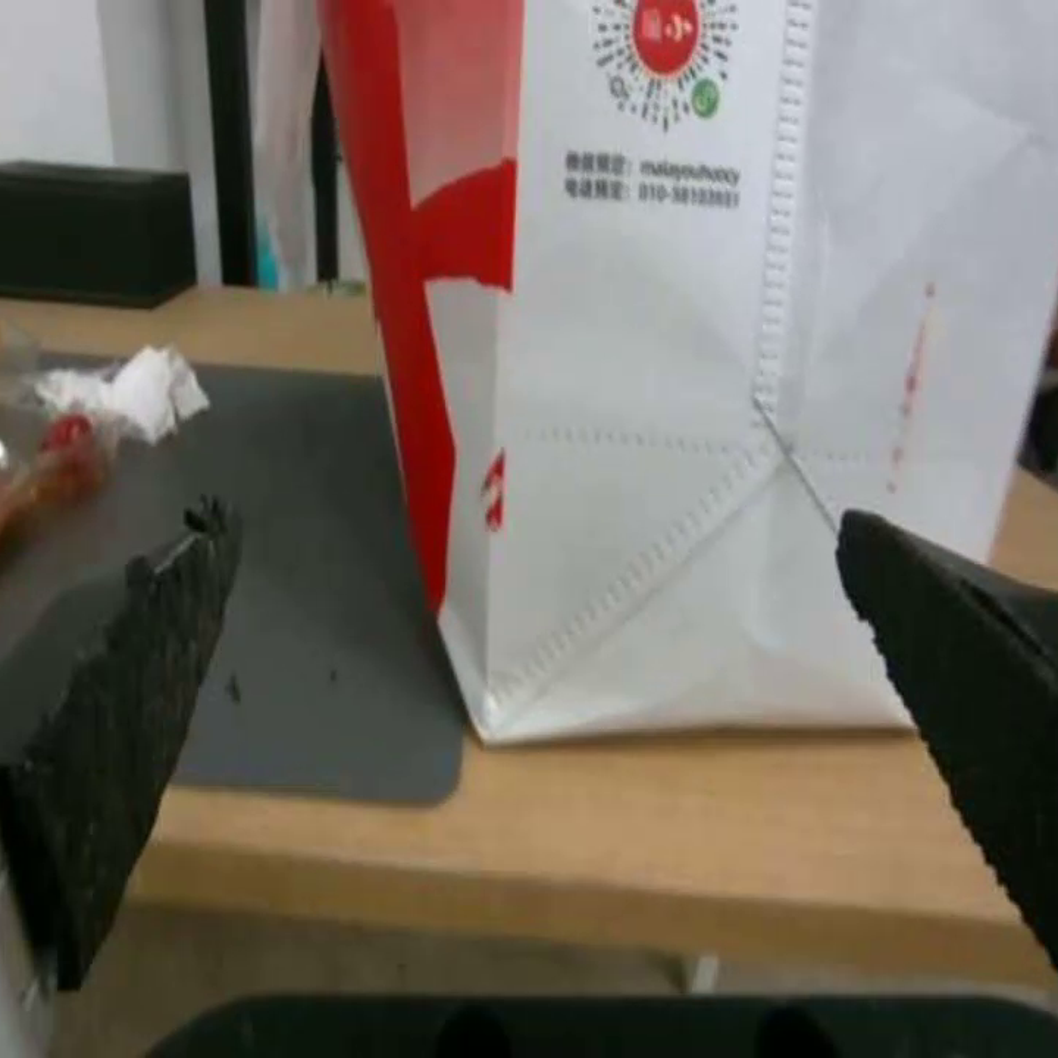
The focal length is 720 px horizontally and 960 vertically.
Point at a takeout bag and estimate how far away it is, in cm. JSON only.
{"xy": [717, 259], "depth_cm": 24.4}
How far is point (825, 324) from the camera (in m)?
0.251
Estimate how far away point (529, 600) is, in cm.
27.4
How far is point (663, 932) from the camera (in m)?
0.247
